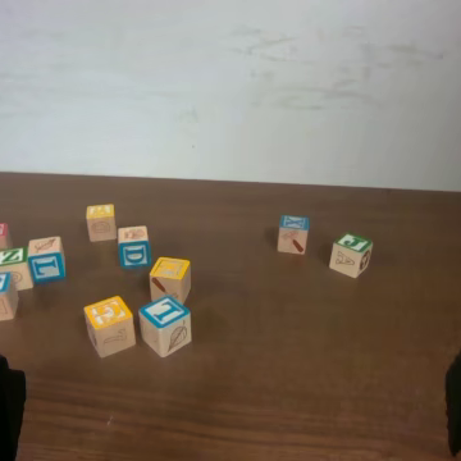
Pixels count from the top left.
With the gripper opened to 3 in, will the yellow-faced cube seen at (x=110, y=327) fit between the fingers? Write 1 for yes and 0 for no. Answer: 1
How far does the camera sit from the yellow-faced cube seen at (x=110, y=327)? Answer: 12.5 in
